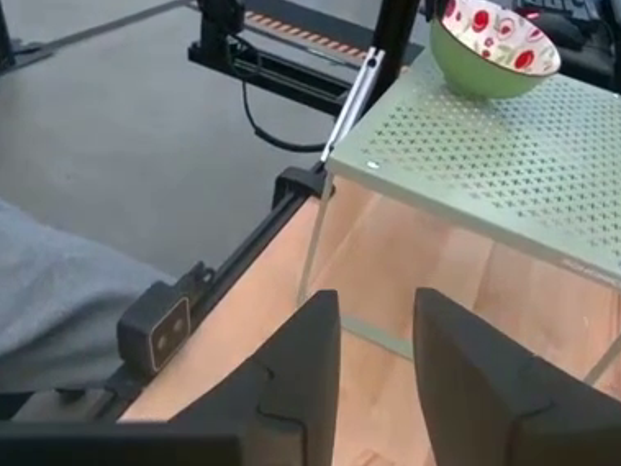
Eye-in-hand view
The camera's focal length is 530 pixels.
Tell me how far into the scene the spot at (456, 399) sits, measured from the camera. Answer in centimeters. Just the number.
8
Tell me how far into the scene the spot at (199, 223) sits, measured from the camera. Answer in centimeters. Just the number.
180
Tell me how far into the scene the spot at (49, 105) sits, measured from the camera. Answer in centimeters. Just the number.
221
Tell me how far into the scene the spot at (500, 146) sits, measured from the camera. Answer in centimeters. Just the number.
41
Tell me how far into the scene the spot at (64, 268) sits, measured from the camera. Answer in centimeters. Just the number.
69
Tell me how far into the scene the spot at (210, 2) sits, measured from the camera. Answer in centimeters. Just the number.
71
